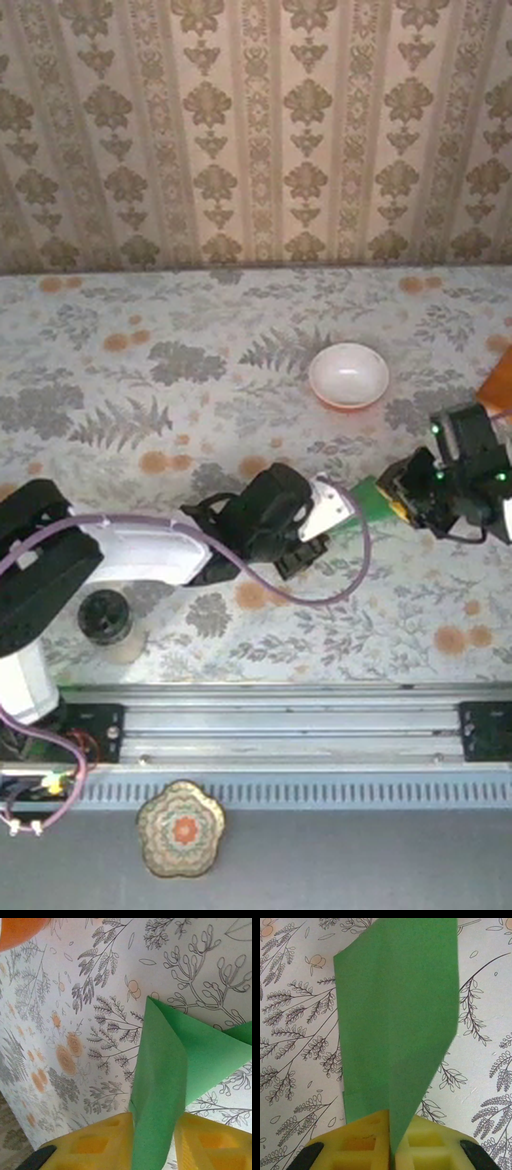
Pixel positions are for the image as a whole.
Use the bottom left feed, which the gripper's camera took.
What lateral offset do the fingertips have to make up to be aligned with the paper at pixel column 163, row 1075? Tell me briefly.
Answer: I'd say 0.2 in to the right.
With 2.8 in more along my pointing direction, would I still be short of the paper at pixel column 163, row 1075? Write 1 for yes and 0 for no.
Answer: 0
